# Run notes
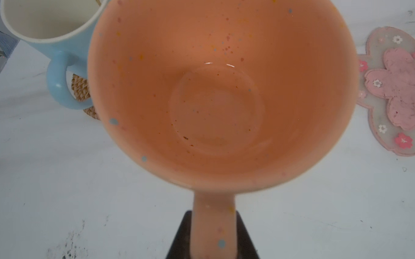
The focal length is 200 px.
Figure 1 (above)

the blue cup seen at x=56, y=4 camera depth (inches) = 7.2
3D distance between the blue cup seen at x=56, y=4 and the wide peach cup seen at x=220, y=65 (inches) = 6.6
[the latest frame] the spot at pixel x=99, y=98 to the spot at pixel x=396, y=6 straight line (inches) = 15.0
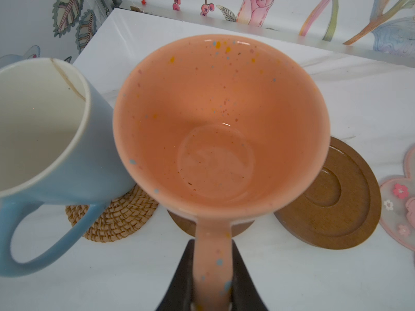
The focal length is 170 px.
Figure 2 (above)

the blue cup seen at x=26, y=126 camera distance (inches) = 5.2
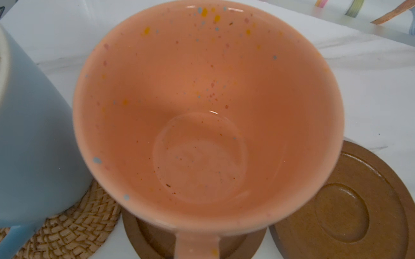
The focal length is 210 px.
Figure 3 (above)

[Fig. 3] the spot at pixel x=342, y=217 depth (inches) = 6.4
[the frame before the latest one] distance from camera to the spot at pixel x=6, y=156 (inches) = 4.8
